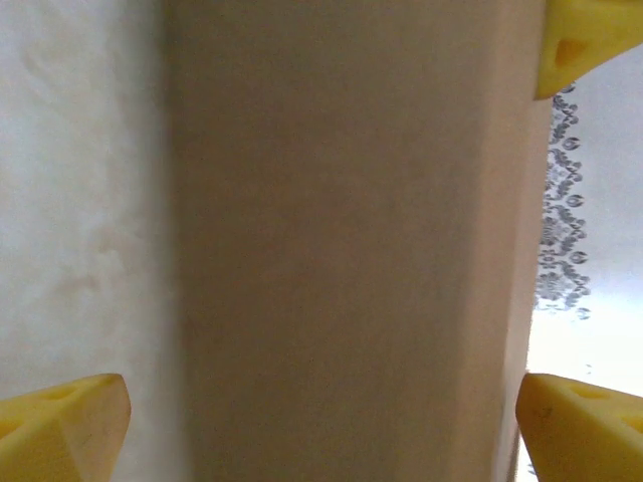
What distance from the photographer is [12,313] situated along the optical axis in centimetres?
15.9

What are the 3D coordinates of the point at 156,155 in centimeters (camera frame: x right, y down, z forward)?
(-9.5, -5.2, 22.5)

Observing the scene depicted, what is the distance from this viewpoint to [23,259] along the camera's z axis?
0.536ft

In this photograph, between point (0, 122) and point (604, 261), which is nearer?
point (0, 122)

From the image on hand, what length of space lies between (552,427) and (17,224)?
0.648 feet

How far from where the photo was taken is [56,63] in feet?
0.59

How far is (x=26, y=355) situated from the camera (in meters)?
0.16

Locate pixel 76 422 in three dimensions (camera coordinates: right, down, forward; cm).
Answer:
(-4.7, 3.4, 7.5)

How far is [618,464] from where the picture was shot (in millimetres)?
64

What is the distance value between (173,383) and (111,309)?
59 millimetres

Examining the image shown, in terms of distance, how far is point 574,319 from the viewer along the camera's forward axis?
416 mm

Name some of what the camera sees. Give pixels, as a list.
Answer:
- box panel (342, 250)

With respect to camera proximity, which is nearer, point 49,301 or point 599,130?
point 49,301

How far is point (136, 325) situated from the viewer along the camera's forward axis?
0.21 m

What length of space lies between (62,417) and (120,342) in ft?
0.46

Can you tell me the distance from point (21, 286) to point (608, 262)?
1.574 ft

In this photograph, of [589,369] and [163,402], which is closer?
[163,402]

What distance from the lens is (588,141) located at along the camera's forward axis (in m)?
0.40
